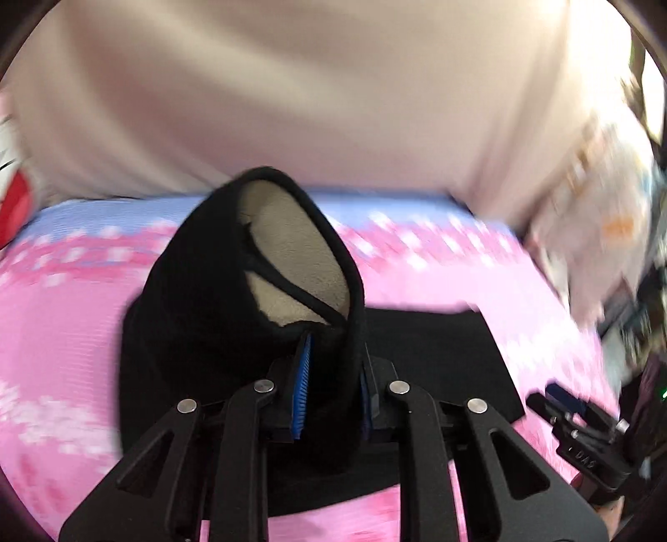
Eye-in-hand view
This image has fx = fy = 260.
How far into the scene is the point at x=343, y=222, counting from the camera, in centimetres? 43.0 cm
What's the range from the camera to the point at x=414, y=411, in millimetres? 63 mm
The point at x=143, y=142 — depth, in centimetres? 28.5 cm
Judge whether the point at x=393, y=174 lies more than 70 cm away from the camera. no
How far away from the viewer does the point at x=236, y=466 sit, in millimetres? 43 mm
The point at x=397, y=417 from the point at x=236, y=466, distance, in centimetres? 4.7 cm
